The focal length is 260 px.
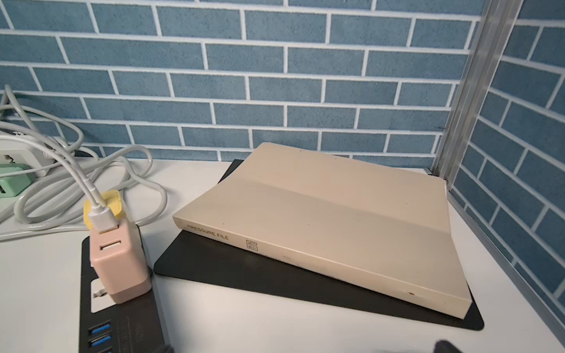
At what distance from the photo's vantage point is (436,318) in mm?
217

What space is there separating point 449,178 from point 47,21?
684 millimetres

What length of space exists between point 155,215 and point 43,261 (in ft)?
0.37

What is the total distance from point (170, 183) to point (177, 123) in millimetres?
129

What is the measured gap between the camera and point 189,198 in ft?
1.25

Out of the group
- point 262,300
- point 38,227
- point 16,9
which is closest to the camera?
point 262,300

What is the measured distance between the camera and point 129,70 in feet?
1.50

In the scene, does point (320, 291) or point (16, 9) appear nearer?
point (320, 291)

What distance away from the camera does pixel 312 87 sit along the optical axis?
448 mm

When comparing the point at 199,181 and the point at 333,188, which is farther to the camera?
the point at 199,181

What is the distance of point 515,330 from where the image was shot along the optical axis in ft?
0.68

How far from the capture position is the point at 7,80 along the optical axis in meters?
0.45

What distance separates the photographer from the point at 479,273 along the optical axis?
262 mm

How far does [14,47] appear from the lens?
434mm

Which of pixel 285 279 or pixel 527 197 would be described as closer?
pixel 285 279

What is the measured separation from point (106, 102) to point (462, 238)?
1.897 feet

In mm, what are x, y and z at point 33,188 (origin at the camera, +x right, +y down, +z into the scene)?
(-339, 17, 376)

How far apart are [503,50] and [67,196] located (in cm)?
65.6

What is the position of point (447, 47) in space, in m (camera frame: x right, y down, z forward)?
(0.247, -0.179, 0.399)

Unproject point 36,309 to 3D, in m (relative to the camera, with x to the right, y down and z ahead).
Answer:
(-0.215, 0.109, 0.232)

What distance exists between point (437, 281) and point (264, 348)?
0.530 feet

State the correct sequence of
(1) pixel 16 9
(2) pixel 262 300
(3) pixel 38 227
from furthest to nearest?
1. (1) pixel 16 9
2. (3) pixel 38 227
3. (2) pixel 262 300

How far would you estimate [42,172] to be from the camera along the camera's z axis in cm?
42.6
